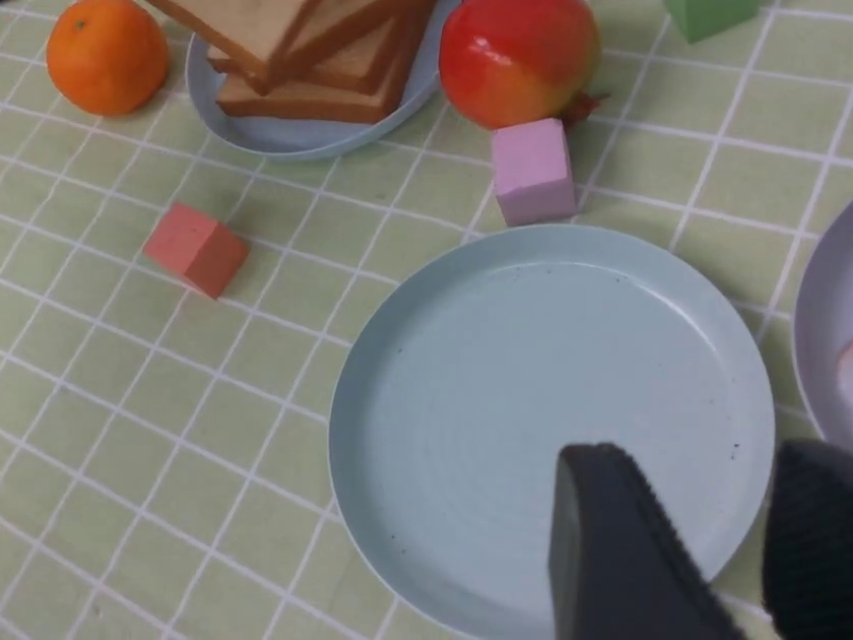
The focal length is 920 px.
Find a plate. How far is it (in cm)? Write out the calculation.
Position in the image: (555, 338)
Edge pixels: (339, 506), (755, 346)
Apparent size = sqrt((755 - 339)**2 + (506 - 346)**2) = 446 px
Actual size ~ 18.6 cm
Distance from the camera = focal length * actual size / apparent size = 920 * 18.6 / 446 = 38.4 cm
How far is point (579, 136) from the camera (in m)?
0.469
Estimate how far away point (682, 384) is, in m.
0.389
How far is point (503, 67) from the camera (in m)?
0.426
